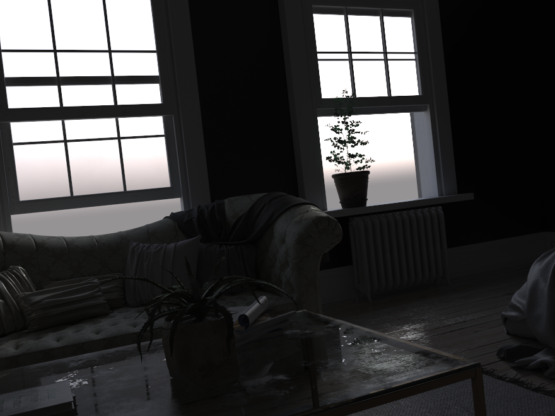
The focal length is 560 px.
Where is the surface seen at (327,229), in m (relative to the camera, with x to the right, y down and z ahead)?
(0.33, 0.14, 3.64)

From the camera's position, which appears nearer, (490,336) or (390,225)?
(490,336)

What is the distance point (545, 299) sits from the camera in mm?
3251

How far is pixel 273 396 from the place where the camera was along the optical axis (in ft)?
4.85

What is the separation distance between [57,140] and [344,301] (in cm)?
301

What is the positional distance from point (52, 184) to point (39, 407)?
11.1 feet

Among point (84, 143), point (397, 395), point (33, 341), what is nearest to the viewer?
point (397, 395)

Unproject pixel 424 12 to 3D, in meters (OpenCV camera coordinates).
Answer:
(1.56, -2.08, 5.98)

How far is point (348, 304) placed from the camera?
5317 mm

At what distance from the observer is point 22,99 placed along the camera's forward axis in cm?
439

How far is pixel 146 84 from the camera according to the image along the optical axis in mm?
4783

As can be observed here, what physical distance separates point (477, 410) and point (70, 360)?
4.74 ft

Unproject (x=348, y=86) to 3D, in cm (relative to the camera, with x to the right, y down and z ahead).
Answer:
(71, -121, 560)

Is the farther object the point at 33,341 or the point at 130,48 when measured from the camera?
the point at 130,48

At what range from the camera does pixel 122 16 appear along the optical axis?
472 cm

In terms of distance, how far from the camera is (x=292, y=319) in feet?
7.79

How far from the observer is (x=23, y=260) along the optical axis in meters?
3.78

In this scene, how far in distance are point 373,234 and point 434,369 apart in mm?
3911

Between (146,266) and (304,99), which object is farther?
(304,99)

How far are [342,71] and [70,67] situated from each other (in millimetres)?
2547

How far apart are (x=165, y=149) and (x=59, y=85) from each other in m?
0.99

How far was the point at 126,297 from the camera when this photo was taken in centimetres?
388

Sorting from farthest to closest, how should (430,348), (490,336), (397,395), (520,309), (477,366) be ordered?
1. (490,336)
2. (520,309)
3. (430,348)
4. (477,366)
5. (397,395)
